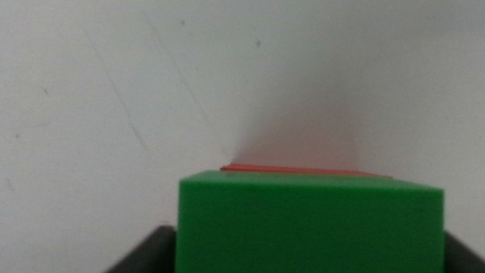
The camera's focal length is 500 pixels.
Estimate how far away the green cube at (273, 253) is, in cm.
9.0
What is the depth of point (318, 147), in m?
0.190
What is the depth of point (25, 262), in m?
0.181
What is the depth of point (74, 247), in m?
0.183
